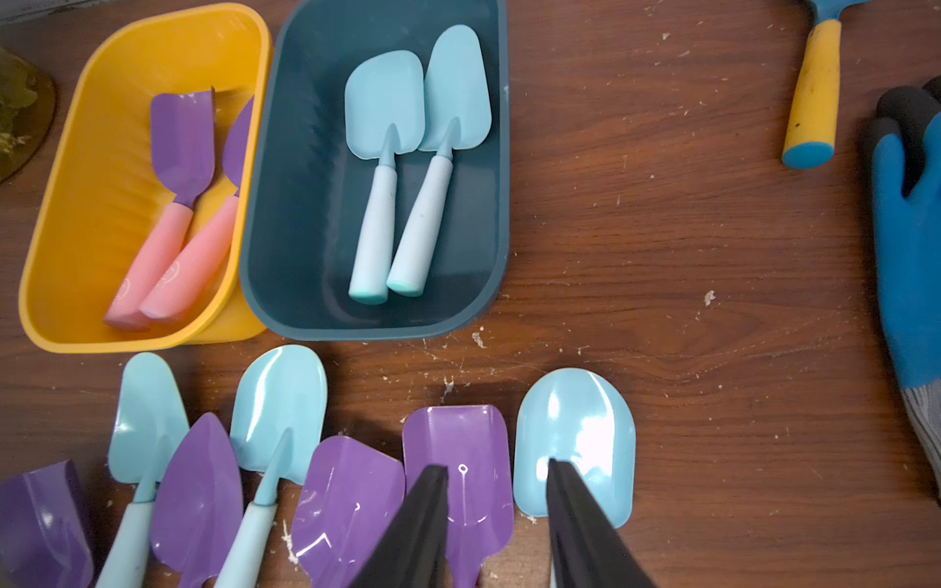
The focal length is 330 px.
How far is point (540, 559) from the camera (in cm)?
20.6
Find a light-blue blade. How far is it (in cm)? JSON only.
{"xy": [585, 416], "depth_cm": 20.7}
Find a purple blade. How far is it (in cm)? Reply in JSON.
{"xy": [479, 443], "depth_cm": 21.1}
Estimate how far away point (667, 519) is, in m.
0.20
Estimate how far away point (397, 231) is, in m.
0.27
